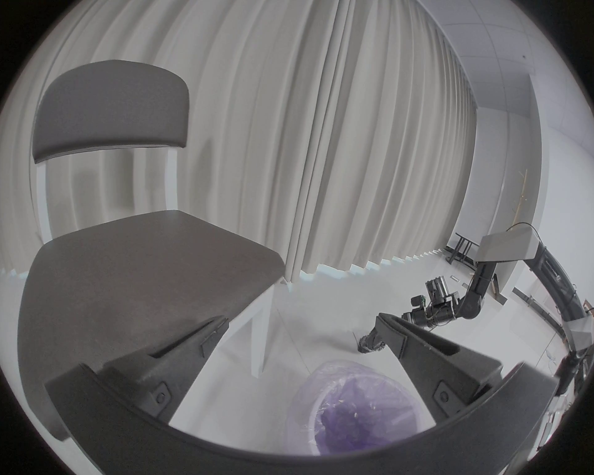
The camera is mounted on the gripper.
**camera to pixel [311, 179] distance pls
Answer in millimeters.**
654 mm

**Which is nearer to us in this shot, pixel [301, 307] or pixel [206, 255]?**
pixel [206, 255]

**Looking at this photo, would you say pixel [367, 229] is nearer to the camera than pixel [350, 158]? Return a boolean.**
false

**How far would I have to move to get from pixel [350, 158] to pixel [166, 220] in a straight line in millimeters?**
829 mm

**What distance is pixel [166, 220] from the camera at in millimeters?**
279 mm

